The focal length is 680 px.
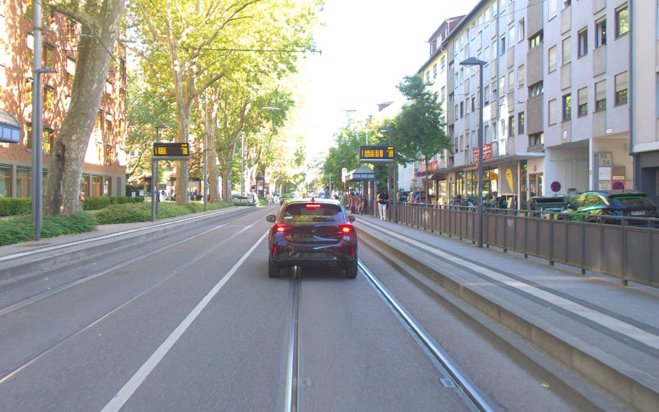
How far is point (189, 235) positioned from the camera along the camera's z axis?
1013 inches

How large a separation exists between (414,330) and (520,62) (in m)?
37.8

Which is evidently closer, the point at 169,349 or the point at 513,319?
the point at 169,349

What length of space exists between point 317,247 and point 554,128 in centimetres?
2849

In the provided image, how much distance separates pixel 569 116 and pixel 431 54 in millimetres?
39957

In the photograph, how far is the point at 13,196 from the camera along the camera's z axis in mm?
44430

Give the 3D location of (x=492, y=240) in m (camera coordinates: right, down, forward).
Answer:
(3.98, 0.80, 16.78)

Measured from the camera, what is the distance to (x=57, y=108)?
52.4 meters

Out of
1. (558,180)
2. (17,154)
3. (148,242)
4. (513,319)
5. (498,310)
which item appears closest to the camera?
(513,319)

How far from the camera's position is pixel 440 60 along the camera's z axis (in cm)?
6756

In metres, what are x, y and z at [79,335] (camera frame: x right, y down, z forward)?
(-2.78, 1.37, 7.49)

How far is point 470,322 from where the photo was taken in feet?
26.8

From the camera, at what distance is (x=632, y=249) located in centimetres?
983

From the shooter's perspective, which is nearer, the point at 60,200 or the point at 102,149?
the point at 60,200

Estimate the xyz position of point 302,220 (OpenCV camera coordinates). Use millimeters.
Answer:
(-486, 253, 12217)

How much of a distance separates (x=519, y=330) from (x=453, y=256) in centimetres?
652

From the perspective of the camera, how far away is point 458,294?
9736mm

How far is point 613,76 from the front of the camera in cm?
3012

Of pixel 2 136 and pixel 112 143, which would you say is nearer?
pixel 2 136

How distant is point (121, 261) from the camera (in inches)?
612

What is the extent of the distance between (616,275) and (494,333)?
4.15 meters

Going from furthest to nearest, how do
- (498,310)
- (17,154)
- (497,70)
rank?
(497,70) > (17,154) > (498,310)

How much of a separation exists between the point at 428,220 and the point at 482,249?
9.24m
